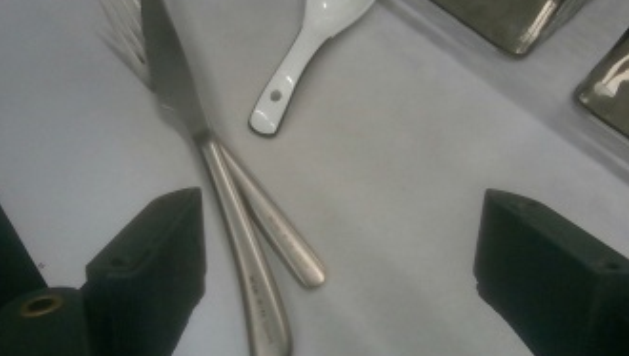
Q1. How far is the spot at [67, 23] to the spot at [517, 347]? Give it in centimeters.
A1. 29.8

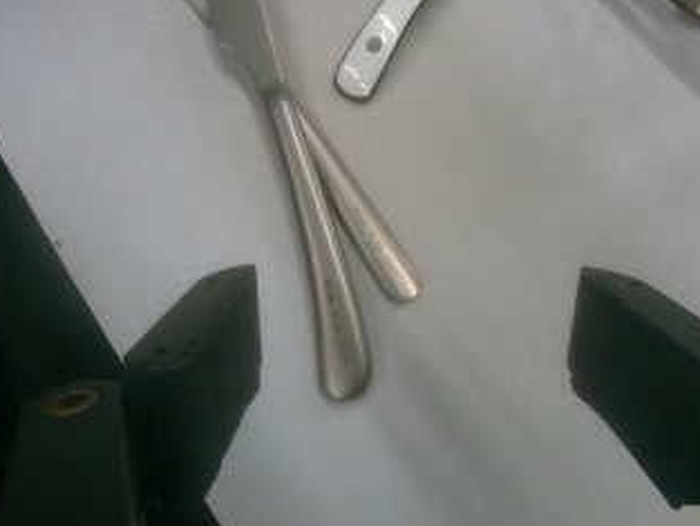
Q2. How far is the spot at [224, 52] to the spot at [92, 115]? Give it in centimeters.
A2. 5.7

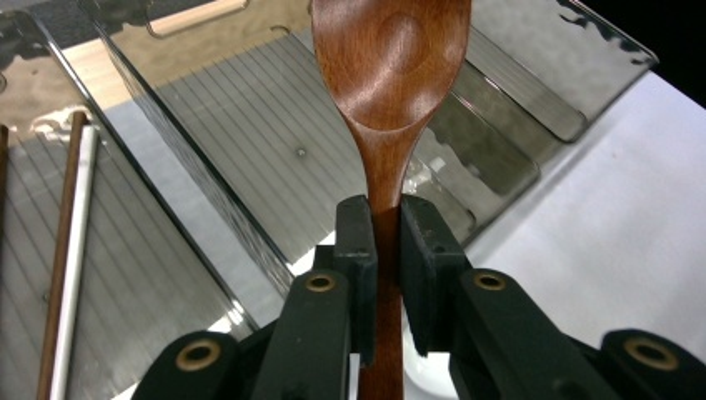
Q3. How far is the spot at [473, 234] to the spot at [591, 50]? Give it in centimeters.
A3. 24.5

